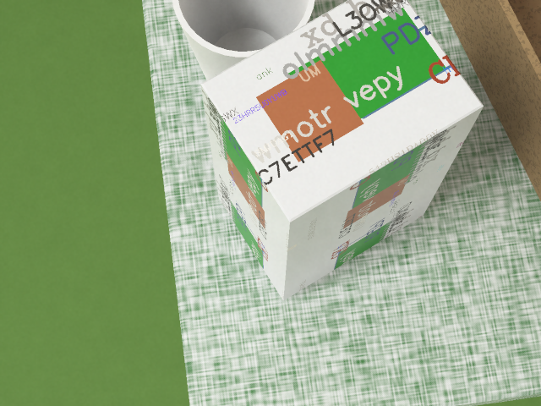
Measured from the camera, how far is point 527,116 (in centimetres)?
53.8

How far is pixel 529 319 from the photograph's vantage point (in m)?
0.548

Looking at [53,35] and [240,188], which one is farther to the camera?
[53,35]

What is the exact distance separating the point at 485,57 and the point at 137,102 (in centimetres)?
106.4

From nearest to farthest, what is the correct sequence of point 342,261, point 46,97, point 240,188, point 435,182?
point 240,188
point 435,182
point 342,261
point 46,97

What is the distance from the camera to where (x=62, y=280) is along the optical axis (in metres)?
1.498

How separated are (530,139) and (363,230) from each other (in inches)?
4.53

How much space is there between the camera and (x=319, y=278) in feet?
1.818

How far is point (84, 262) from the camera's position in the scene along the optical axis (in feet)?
4.940

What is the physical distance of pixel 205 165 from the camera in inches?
22.50

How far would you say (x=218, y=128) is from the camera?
42.9 cm

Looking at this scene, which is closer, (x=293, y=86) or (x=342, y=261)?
(x=293, y=86)

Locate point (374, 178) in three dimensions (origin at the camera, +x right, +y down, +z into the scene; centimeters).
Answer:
(4.1, -1.0, 40.8)

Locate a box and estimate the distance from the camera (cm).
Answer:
(336,136), 40.1 cm

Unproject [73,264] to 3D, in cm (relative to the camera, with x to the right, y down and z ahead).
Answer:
(-28.7, 9.0, 150.5)

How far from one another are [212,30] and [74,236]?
0.987 meters

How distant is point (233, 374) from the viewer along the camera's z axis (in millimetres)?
540

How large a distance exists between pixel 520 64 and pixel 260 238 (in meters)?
0.160
